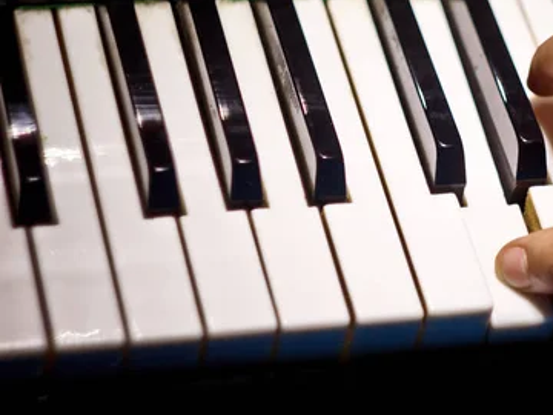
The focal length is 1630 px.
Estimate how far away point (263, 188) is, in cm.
53.9
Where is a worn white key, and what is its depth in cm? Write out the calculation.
Location: (206, 208)
Endpoints: (151, 2), (249, 358)
Apparent span = √((249 − 151)² + (358 − 2)²) = 369 px
Actual span ≈ 11.8 cm
Distance = focal length × actual span ÷ apparent span = 1630 × 11.8 ÷ 369 = 52.1 cm
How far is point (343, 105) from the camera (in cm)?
57.4
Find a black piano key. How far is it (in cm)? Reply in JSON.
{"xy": [495, 86], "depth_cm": 58.3}
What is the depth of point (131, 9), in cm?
57.1
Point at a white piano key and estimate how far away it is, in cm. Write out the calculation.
Location: (74, 215)
Endpoints: (37, 9), (92, 369)
Apparent span = √((92 − 37)² + (369 − 9)²) = 364 px
Actual span ≈ 11.4 cm
Distance = focal length × actual span ÷ apparent span = 1630 × 11.4 ÷ 364 = 51.0 cm
